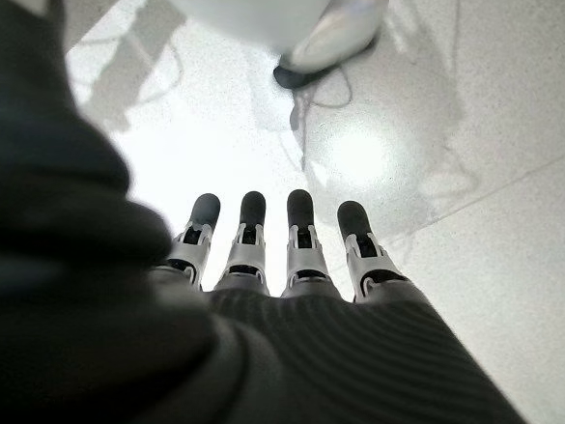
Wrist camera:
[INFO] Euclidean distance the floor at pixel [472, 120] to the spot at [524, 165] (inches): 5.2
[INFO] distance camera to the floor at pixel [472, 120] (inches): 22.5
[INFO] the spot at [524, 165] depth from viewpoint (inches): 23.0
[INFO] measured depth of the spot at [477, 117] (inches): 22.5
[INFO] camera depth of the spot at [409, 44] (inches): 21.5
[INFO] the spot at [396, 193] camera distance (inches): 23.3
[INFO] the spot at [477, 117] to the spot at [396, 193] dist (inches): 7.8
